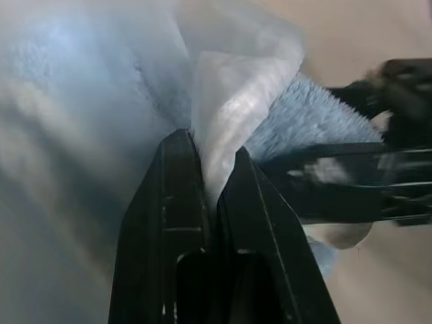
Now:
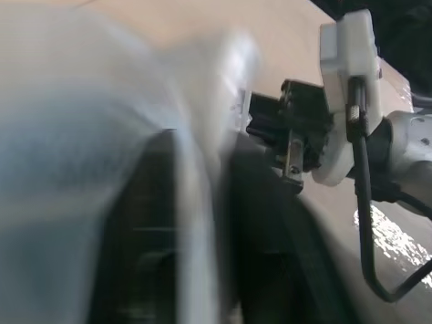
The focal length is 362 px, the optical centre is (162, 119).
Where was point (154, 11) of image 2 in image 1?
out of view
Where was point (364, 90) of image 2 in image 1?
moved
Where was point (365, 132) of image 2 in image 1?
moved
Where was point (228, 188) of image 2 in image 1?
on the gripper
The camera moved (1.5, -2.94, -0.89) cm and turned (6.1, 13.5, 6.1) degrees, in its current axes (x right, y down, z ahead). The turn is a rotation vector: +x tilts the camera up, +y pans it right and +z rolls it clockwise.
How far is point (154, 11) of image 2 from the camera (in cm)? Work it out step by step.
In image 1: out of view, so can't triangulate
Depth by eye ~ 35.2 cm
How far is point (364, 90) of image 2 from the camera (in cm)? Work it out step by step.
In image 1: it moved, so can't triangulate
Depth by eye ~ 16.4 cm
